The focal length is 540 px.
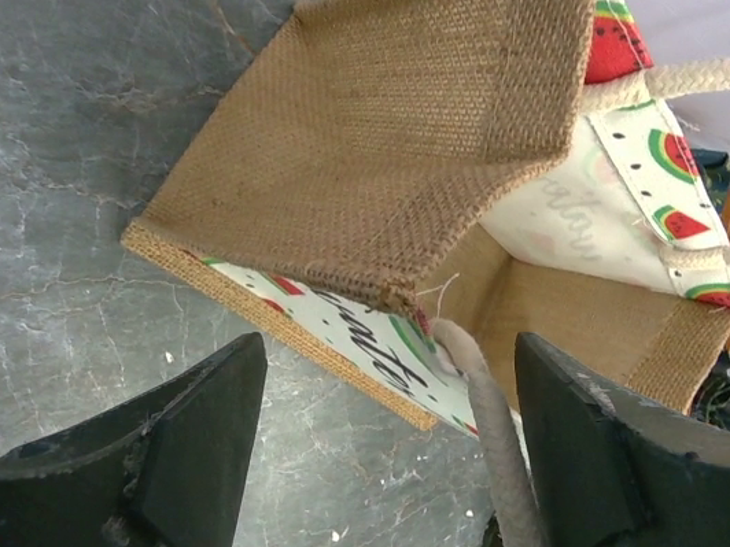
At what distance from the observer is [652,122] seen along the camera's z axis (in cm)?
17.9

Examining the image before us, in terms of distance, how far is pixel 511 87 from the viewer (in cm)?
14.8

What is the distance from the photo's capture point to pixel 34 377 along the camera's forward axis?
8.32 inches

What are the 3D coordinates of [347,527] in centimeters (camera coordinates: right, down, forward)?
(-1.0, 15.4, 32.4)

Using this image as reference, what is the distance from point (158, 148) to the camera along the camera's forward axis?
0.23 m

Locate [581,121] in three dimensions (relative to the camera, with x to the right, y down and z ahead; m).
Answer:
(0.080, -0.056, 0.193)

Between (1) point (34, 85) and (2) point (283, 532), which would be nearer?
(1) point (34, 85)

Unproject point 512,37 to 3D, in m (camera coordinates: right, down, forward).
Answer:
(0.042, -0.067, 0.150)

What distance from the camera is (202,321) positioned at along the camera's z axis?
248 millimetres

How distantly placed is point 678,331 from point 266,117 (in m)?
0.22

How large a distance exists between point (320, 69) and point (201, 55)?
5.1 centimetres

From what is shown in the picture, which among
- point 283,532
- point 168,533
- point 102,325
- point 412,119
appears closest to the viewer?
point 168,533

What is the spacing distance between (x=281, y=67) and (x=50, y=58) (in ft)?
0.28

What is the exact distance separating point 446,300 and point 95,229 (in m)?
0.20

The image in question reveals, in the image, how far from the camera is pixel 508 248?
0.35 m

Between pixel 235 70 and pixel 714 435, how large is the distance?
0.23m

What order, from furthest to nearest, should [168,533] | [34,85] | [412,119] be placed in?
[34,85] → [412,119] → [168,533]

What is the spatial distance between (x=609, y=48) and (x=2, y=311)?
0.23m

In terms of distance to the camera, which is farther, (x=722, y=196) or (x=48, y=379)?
(x=722, y=196)

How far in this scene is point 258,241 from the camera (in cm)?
16.4

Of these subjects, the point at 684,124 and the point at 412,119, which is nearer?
the point at 412,119

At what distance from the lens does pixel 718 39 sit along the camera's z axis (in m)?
0.31

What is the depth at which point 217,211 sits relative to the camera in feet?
0.67
